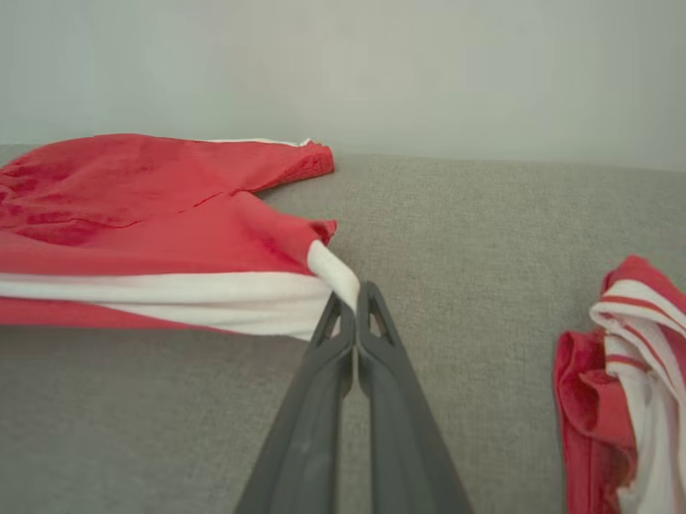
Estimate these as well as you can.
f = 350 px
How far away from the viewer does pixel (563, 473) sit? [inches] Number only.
5.5
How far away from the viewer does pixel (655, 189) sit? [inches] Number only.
10.6
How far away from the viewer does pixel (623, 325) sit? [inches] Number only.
5.5
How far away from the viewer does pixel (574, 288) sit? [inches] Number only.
8.0
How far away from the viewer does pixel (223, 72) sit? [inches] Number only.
19.4
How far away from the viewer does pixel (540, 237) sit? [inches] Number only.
9.2
